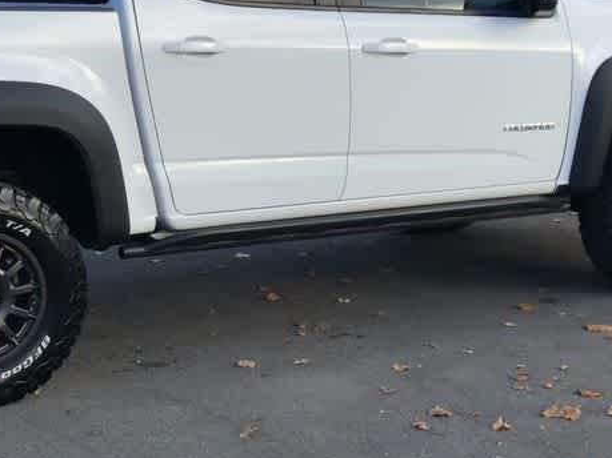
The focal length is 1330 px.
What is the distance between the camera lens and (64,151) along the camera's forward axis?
525 cm

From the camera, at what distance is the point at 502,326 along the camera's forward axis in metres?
6.11

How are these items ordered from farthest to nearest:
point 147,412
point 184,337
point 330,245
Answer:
1. point 330,245
2. point 184,337
3. point 147,412

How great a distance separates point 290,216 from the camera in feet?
18.3

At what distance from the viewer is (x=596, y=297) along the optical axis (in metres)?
6.61

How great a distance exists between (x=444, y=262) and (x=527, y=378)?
2.05m

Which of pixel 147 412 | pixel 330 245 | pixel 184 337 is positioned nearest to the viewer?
pixel 147 412

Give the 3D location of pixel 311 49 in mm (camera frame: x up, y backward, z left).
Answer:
(740, -5495, -21)

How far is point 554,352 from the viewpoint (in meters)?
5.73

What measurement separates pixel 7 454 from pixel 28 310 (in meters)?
0.66

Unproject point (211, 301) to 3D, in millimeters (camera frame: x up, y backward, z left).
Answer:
(-357, -6571, 468)

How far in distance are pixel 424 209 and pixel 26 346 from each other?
75.4 inches

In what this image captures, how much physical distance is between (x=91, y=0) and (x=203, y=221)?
100cm

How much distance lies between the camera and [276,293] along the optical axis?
6713 millimetres

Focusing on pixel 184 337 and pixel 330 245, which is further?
pixel 330 245

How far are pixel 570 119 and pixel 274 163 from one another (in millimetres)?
1626

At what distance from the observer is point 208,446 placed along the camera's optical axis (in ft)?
15.2

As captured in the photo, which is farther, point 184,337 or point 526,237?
point 526,237

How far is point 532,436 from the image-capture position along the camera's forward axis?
4728mm

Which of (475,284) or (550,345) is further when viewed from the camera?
(475,284)

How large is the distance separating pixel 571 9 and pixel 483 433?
2421mm

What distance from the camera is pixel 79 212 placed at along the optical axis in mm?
5476

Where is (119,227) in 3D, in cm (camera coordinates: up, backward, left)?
(1, -515, 73)
